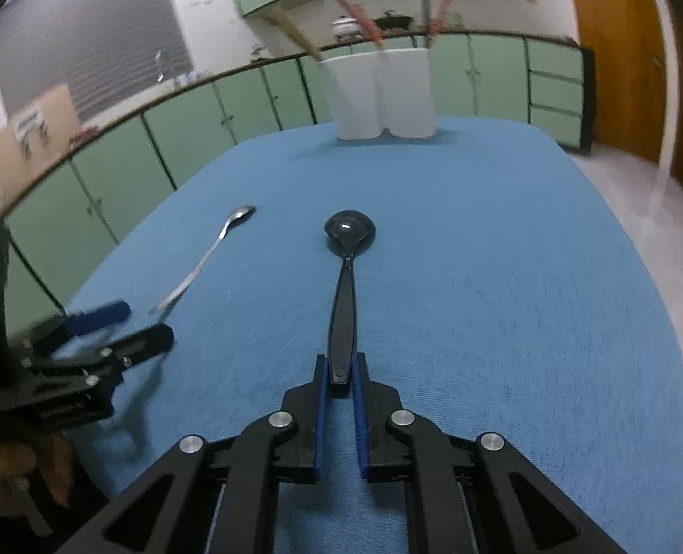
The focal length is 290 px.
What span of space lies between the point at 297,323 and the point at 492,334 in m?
0.106

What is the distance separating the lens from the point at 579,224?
0.565 feet

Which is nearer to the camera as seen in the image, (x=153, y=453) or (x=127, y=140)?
(x=153, y=453)

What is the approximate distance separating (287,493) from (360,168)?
0.296 m

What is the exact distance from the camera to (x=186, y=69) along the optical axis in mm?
1551

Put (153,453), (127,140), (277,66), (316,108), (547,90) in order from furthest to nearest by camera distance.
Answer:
(316,108), (277,66), (547,90), (127,140), (153,453)

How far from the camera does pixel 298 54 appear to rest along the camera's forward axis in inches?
70.71

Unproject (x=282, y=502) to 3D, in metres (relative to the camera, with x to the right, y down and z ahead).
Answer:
(-0.024, 0.092, 0.092)

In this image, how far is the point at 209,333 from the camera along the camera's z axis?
0.172m

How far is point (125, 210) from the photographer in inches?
44.04

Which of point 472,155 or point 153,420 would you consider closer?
point 153,420

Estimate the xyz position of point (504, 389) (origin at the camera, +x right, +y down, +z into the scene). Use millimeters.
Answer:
(73, 49, 109)

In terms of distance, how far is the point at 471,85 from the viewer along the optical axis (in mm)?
1444

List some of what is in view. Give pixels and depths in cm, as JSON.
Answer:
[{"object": "black spoon", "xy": [345, 297], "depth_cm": 15.7}, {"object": "blue table", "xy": [506, 297], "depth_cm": 14.4}]

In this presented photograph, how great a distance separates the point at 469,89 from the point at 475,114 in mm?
183

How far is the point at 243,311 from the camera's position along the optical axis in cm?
18.1

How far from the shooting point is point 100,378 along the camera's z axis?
0.309 ft

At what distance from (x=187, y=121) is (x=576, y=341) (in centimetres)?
175.6
